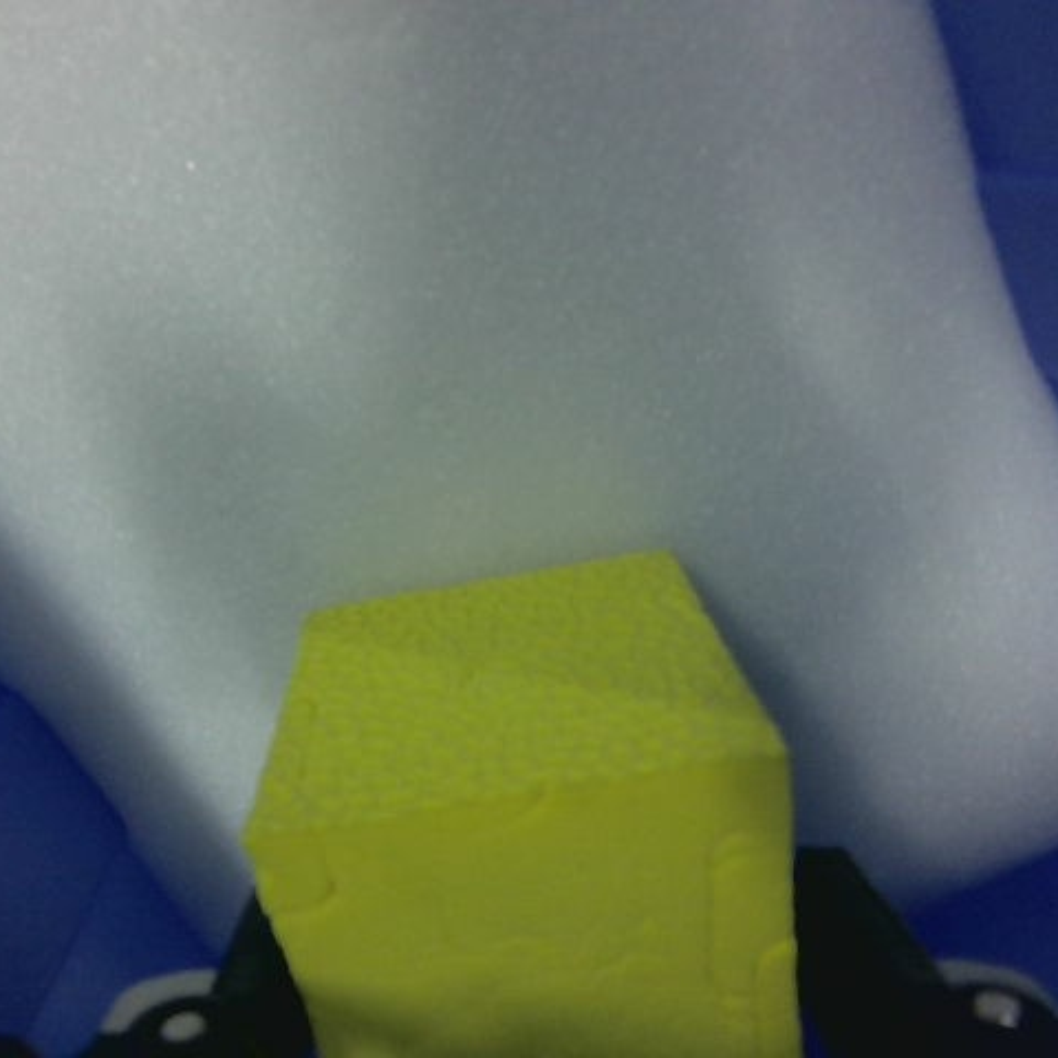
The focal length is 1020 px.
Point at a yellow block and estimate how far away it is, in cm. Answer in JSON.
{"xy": [523, 748], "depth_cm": 11.4}
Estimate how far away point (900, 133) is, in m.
0.143
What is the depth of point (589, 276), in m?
0.147
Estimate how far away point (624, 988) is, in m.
0.115
